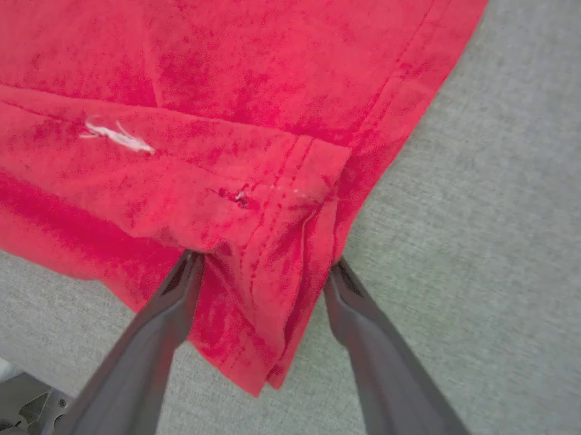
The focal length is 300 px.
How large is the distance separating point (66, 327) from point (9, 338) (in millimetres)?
36

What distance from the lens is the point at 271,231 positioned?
0.09 m

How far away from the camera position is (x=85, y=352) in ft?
0.40

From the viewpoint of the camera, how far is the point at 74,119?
0.10 m

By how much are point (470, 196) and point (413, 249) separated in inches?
1.07

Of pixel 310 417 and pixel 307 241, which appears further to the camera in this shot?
pixel 310 417

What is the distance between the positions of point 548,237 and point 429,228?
0.04 m

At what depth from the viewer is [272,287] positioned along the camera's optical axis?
90 mm

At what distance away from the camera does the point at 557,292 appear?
11.2 cm

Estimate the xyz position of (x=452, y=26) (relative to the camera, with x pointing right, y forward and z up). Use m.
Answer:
(0.057, 0.107, 0.067)

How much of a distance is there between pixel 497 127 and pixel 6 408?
443mm

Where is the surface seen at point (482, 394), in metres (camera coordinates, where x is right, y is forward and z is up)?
(0.071, 0.115, -0.066)

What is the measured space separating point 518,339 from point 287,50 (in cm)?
13.4

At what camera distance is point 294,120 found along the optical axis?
10.5 centimetres

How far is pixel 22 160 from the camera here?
10.0cm

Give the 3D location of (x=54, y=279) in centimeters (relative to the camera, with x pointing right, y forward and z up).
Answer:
(-10.0, 11.6, -2.6)

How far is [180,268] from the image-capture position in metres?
0.09

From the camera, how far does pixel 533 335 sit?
0.372 ft

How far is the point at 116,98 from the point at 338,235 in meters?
0.10
